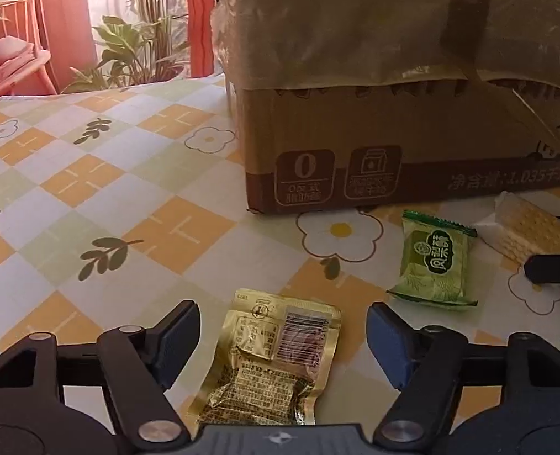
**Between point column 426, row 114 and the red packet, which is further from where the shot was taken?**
Not in view.

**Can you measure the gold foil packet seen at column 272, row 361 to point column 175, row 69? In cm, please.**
About 100.8 cm.

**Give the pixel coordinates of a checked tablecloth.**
column 79, row 202

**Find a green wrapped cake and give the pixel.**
column 435, row 264

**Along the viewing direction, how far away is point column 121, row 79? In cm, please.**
About 89.6 cm.

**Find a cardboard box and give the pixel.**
column 405, row 71

